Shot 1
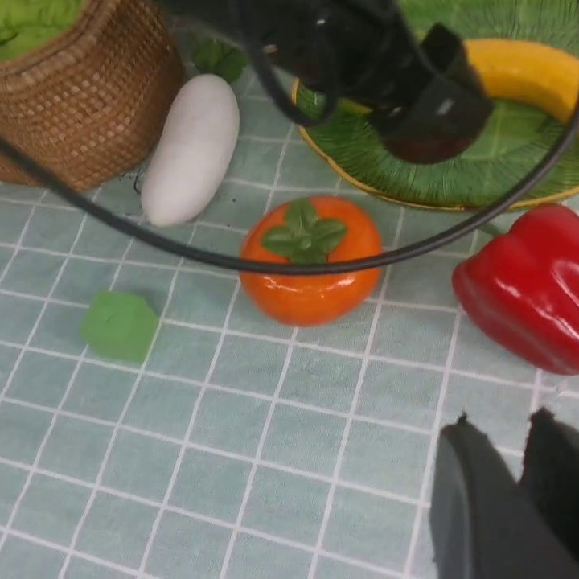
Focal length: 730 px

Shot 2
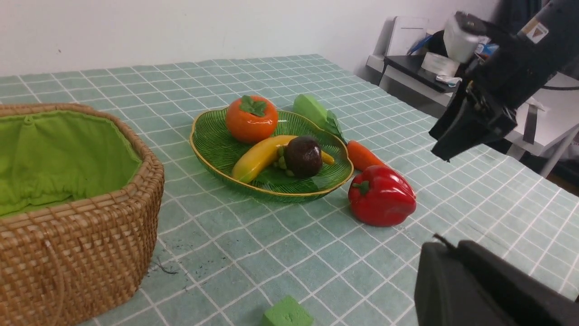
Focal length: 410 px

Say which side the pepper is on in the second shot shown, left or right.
Right.
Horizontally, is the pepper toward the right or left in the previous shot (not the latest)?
Right.
